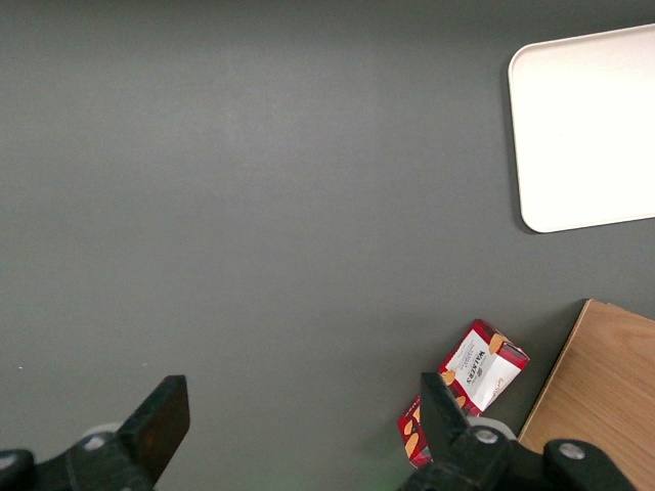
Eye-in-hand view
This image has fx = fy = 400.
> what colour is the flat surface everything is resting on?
the surface is grey.
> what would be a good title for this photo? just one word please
workspace
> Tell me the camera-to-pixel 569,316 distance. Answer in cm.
Measured from the camera, pixel 569,316 is 60.3 centimeters away.
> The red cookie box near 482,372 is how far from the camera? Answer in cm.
From where the picture was taken, the red cookie box near 482,372 is about 52.3 centimeters away.
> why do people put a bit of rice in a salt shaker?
to soak up moisture
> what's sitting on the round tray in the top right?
nothing, and the tray's rectangular
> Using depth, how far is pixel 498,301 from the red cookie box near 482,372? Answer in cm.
Measured point to point, pixel 498,301 and the red cookie box near 482,372 are 12.9 centimeters apart.
